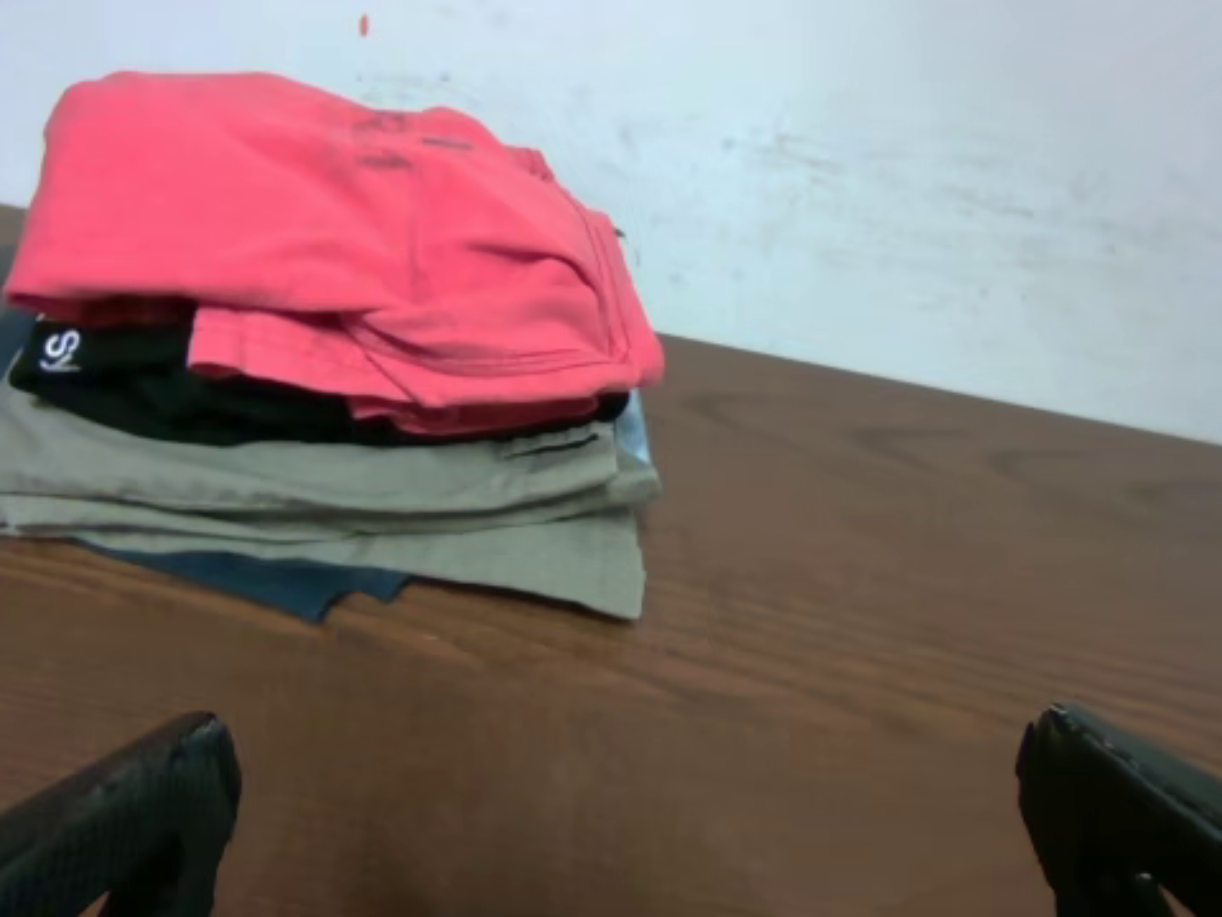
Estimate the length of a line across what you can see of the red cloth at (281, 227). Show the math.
Actual size ≈ 23.0 cm
Edges: (45, 162), (651, 331)
Apparent size = √((651 − 45)² + (331 − 162)²) = 629 px
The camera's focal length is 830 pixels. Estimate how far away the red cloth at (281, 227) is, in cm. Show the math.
Depth = focal length × actual size / apparent size = 830 × 23.0 / 629 = 30.3 cm
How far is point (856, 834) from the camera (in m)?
0.285
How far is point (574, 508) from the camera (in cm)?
34.9
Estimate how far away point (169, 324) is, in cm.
29.4
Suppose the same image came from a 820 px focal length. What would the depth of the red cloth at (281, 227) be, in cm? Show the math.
Depth = focal length × actual size / apparent size = 820 × 23.0 / 629 = 30.0 cm
